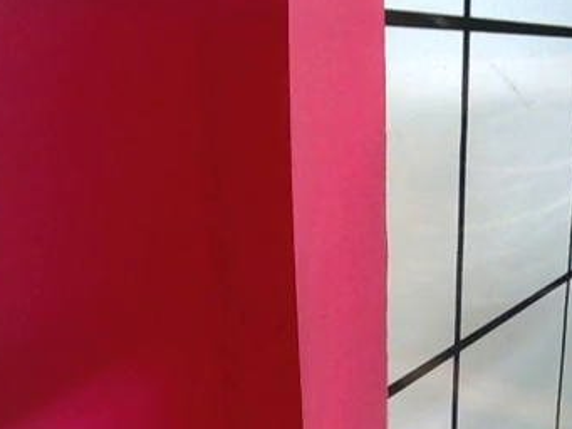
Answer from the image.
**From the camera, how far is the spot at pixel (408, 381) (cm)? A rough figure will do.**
19 cm

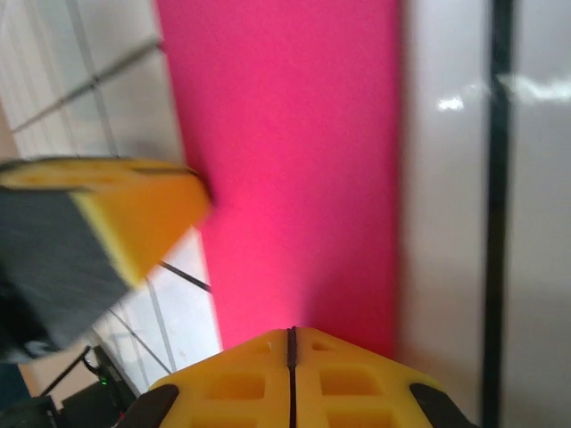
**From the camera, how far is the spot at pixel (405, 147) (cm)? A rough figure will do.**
7 cm

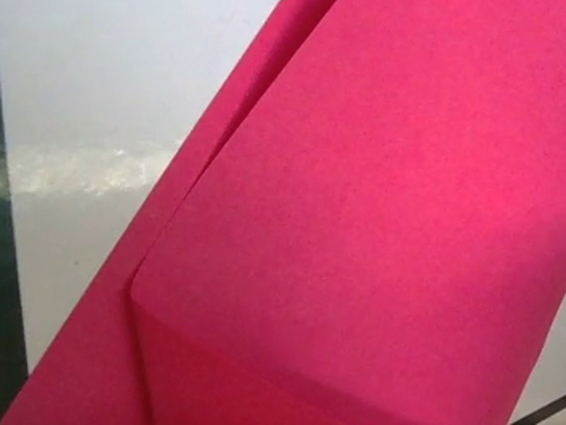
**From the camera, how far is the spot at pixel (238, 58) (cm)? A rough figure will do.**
9 cm

